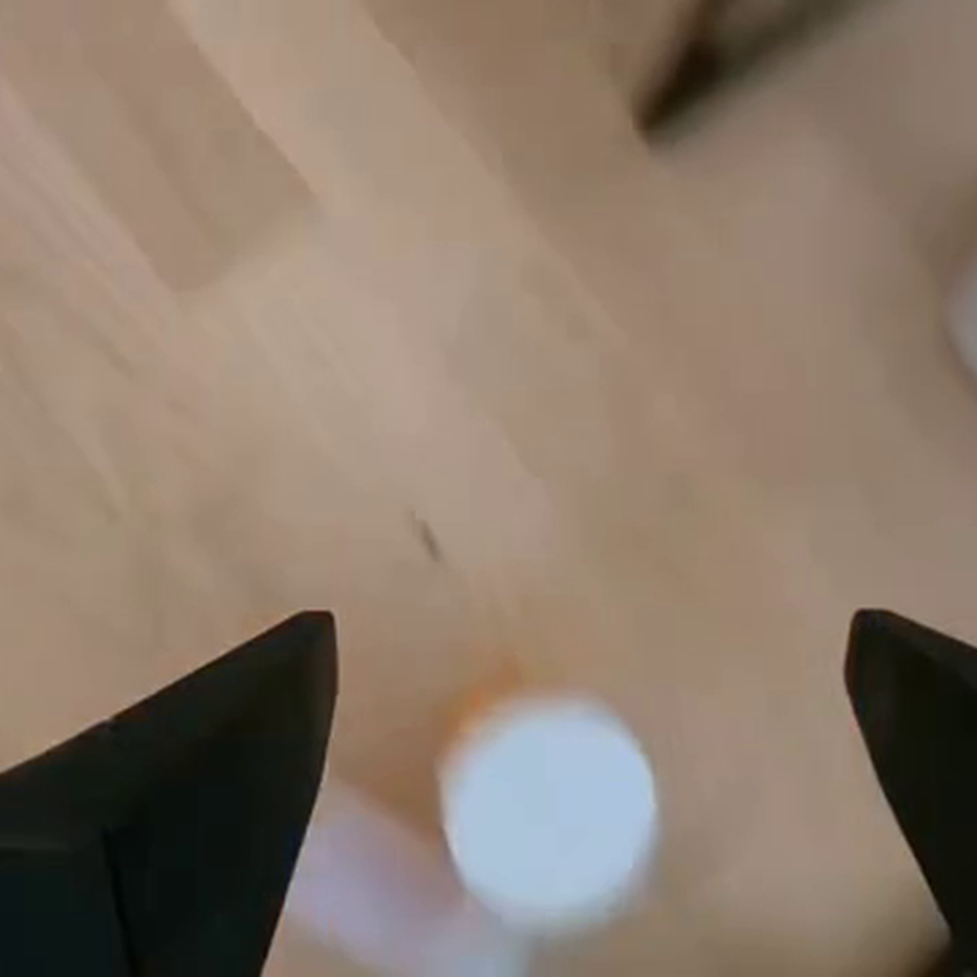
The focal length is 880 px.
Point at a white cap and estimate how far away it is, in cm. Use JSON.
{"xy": [546, 774], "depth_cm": 17.7}
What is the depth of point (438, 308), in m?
0.243
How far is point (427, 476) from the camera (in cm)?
24.0
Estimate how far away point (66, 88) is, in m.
0.231
